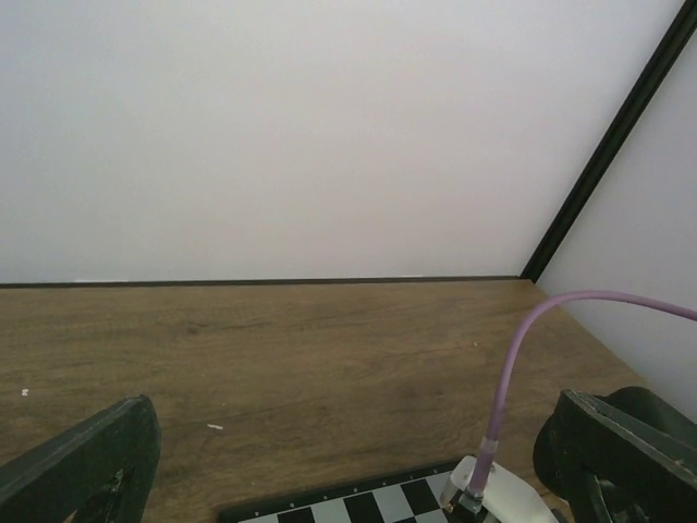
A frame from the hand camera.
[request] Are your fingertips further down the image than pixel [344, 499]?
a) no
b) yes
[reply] a) no
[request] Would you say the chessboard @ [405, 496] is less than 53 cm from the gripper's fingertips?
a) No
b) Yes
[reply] b) Yes
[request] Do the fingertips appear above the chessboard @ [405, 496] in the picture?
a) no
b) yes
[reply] b) yes
